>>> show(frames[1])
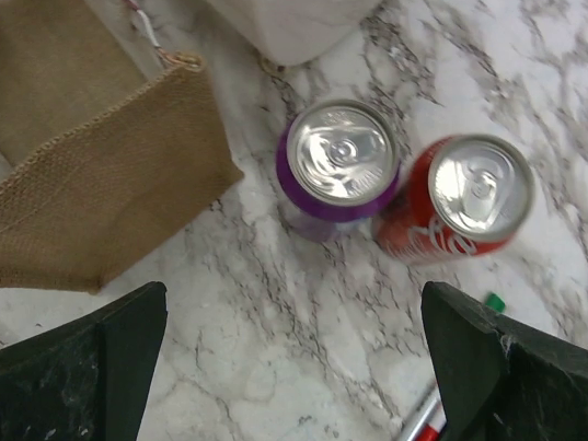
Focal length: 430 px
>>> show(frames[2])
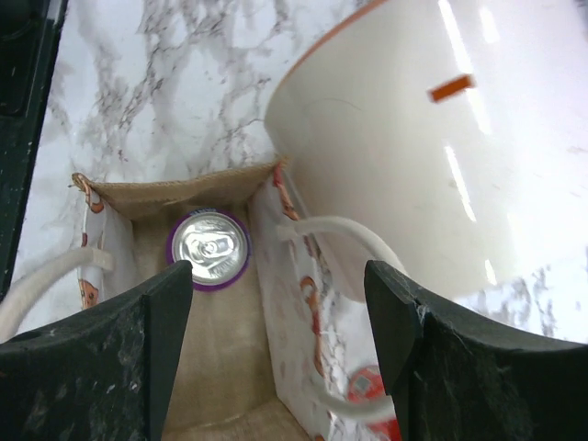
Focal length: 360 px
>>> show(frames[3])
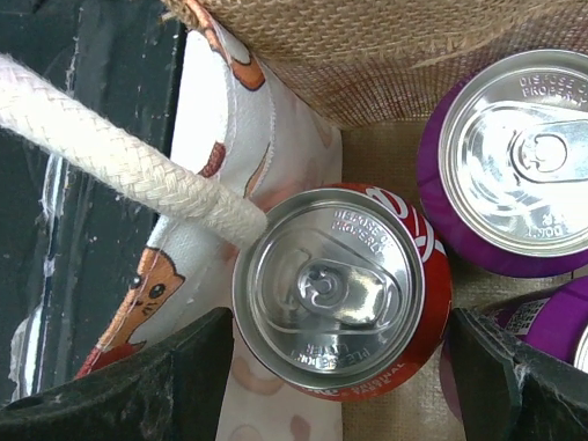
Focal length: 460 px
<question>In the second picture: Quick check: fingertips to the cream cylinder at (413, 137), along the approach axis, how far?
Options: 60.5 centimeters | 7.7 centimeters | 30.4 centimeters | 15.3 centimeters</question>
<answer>7.7 centimeters</answer>
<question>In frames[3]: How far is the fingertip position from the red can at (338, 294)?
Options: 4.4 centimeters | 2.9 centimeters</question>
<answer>2.9 centimeters</answer>
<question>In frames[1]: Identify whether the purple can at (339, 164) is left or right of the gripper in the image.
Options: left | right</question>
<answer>right</answer>
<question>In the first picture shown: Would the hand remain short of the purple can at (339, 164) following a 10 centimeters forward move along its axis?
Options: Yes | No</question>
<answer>No</answer>
